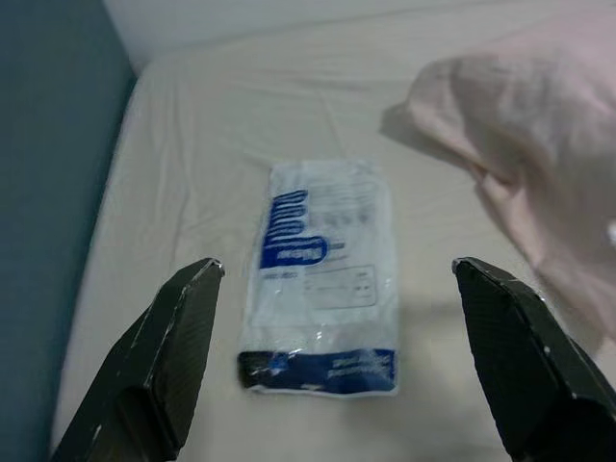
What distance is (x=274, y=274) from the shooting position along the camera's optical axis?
488 mm

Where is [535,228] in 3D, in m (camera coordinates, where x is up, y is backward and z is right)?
(0.003, -0.455, 0.261)

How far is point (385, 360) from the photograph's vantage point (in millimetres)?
389

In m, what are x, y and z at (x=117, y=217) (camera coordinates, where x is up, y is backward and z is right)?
(0.021, -0.590, -0.287)

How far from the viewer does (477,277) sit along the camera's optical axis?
0.10 metres

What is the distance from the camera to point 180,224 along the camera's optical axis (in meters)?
0.57

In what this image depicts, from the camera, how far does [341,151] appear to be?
605 mm

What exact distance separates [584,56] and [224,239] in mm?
479

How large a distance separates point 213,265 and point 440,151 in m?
0.52

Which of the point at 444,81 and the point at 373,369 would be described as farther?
the point at 444,81

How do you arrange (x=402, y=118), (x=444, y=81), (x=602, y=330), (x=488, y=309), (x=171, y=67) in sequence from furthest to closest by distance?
(x=171, y=67), (x=402, y=118), (x=444, y=81), (x=602, y=330), (x=488, y=309)

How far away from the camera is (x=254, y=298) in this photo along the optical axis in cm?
47.5

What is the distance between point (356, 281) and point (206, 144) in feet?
1.23

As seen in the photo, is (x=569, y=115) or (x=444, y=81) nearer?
(x=569, y=115)

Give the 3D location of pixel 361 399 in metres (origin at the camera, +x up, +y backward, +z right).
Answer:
(-0.170, -0.397, 0.052)

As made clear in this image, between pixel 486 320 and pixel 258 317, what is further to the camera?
pixel 258 317

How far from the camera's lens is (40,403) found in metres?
0.45

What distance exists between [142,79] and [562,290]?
0.82m

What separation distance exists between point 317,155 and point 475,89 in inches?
9.31

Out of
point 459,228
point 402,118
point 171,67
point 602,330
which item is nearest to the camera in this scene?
point 602,330

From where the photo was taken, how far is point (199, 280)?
0.09m

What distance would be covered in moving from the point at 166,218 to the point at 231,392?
279mm

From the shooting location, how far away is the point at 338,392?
396 millimetres
